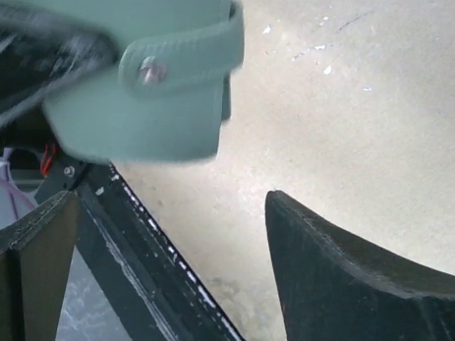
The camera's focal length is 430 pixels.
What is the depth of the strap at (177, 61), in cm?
15.2
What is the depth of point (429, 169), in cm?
31.5
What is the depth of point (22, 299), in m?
0.10
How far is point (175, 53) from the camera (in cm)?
14.6
